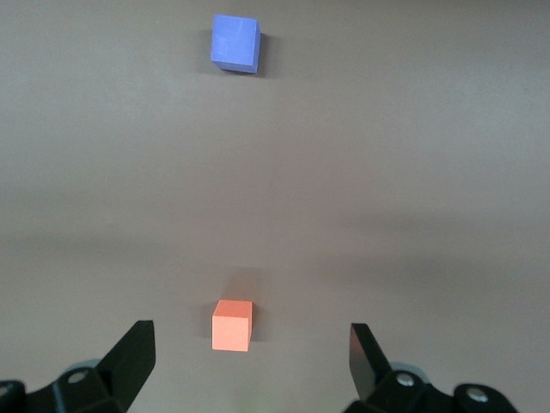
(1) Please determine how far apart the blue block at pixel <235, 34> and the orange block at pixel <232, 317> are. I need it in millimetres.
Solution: around 431 mm
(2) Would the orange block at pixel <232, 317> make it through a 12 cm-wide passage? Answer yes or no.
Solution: yes
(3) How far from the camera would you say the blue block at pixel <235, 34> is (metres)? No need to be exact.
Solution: around 0.45 m
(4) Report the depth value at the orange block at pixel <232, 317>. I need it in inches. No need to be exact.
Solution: around 22 in
